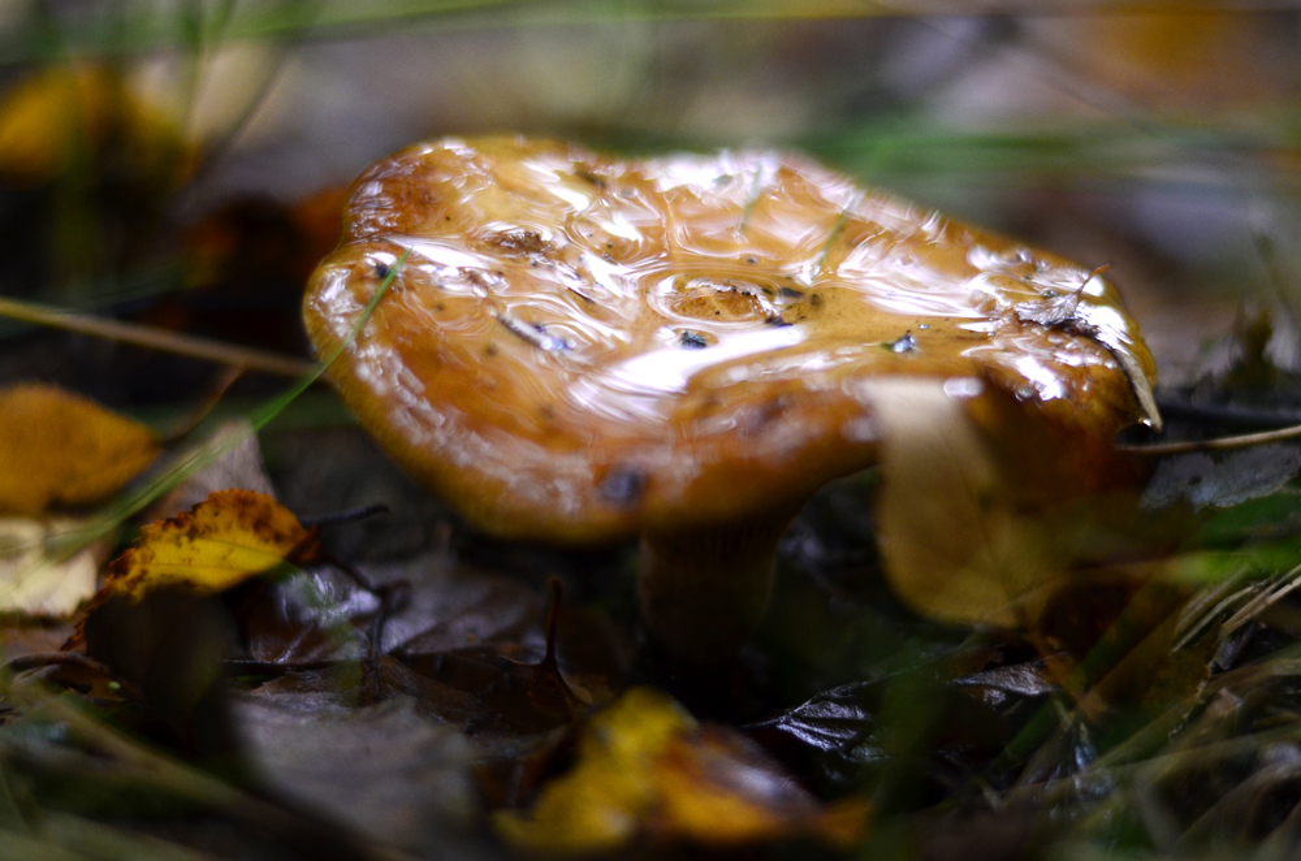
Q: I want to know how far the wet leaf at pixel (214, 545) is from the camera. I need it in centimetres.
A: It's 12.1cm away.
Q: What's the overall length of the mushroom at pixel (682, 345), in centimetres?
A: It's 8.3cm long.
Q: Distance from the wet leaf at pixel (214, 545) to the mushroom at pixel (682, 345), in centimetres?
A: Around 5.5cm, point to point.
